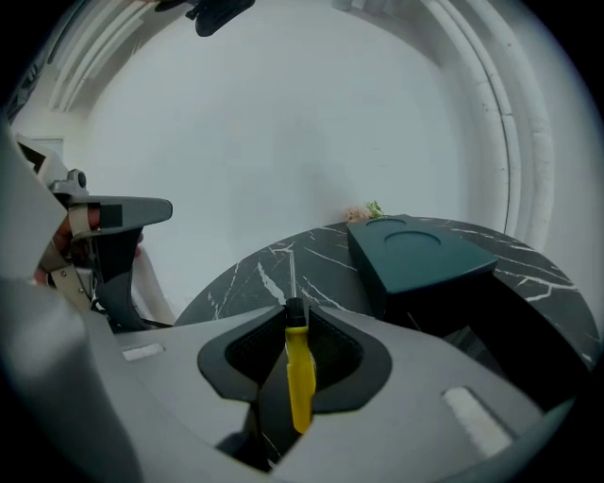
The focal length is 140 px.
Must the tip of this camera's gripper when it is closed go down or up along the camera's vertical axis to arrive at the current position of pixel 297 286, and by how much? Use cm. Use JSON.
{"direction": "down", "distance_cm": 3.2}

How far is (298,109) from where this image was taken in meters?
0.438

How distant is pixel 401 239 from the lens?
18.3 cm

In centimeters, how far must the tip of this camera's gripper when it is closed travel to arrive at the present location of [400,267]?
11.4

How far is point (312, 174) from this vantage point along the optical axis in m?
0.519

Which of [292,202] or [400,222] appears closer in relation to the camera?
[400,222]

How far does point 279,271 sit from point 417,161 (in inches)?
28.30

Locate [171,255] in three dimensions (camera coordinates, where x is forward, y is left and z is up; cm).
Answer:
(63.7, 73.2, -9.6)

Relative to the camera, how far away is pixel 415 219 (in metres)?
0.234

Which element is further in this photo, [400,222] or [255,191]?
[255,191]

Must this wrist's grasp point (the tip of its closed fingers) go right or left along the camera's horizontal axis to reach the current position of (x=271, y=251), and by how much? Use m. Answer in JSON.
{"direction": "left", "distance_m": 0.084}

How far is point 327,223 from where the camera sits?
1.897 ft

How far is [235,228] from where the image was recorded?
0.588 m

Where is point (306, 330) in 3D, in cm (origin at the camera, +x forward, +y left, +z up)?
(9.6, -0.4, -7.0)

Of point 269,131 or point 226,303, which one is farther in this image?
point 269,131

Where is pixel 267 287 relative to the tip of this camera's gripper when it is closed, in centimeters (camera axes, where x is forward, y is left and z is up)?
(15.1, 5.6, -4.0)

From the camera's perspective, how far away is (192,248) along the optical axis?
621mm

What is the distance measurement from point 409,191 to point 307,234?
494 millimetres

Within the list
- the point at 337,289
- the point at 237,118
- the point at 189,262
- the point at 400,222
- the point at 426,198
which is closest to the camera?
the point at 337,289

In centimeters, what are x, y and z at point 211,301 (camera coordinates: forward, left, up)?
(23.6, 17.3, -12.3)

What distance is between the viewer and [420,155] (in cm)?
46.8

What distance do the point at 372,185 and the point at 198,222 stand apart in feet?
2.567

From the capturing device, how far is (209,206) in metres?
0.558

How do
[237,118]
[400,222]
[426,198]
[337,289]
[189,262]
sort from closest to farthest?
[337,289], [400,222], [237,118], [426,198], [189,262]

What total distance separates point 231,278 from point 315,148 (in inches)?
20.53

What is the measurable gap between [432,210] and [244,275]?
84.2 centimetres

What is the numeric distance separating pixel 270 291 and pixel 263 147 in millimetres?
518
